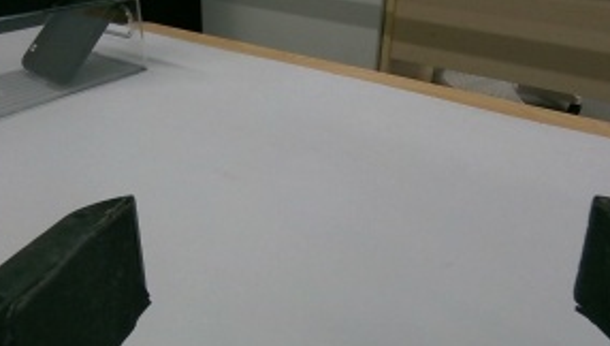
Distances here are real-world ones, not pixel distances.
What's the spatial distance between the spot at (218,332) and the spot at (493,71)? Roughly is fine. Around 1413 mm, point to point.
Estimate the camera's range to the spot at (493,71). Roughly is fine. About 1411 mm.
Depth ordering question: the spot at (271,103) in front of the spot at (218,332) relative to the camera? No
Is the separation between the spot at (553,255) and the camera under 600 mm? Yes
Camera-to-spot at (579,50) range? Roughly is fine. The spot at (579,50) sits about 1260 mm away.
